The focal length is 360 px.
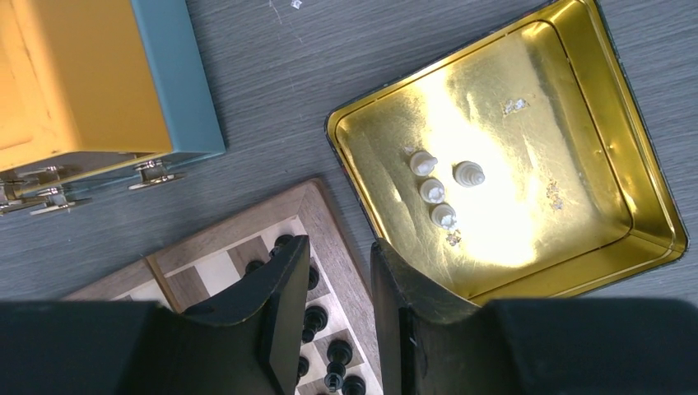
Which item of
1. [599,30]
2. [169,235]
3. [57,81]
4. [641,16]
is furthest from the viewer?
[169,235]

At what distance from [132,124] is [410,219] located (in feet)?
0.63

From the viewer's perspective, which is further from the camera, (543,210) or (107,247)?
(107,247)

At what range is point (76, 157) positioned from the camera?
15.6cm

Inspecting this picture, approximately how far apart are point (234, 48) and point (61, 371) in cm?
28.4

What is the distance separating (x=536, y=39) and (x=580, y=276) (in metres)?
0.17

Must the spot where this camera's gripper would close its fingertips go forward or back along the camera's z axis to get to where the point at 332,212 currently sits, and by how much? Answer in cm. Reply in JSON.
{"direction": "forward", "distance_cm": 11.2}

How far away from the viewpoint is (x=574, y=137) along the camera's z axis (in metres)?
0.25

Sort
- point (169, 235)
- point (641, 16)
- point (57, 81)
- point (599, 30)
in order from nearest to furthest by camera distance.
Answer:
point (57, 81) < point (599, 30) < point (641, 16) < point (169, 235)

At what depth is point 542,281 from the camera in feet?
0.85

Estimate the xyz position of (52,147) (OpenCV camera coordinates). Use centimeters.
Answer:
(-11.6, -2.1, 14.0)

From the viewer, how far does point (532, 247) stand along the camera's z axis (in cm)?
26.6

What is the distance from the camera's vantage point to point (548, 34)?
243mm

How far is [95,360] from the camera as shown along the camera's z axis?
0.099 feet

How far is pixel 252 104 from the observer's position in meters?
0.28

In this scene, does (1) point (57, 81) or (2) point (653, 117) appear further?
(2) point (653, 117)

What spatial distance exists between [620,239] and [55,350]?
321mm

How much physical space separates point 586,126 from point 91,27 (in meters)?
0.30

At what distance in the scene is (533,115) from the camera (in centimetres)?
25.3

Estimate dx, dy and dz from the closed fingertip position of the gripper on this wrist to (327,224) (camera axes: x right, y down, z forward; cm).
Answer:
(-1.0, -0.2, 11.1)

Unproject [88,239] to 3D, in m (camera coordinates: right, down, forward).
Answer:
(-0.227, 0.034, 0.313)

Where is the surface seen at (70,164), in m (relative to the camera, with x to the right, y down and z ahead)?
(-0.135, -0.019, 0.174)

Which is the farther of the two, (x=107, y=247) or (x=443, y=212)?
(x=107, y=247)

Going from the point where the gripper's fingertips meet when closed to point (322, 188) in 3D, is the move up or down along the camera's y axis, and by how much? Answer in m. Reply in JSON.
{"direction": "up", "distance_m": 0.028}

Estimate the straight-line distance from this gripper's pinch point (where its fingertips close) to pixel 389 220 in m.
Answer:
0.13

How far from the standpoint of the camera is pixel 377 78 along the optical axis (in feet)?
0.87

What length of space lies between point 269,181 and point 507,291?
20.2 cm
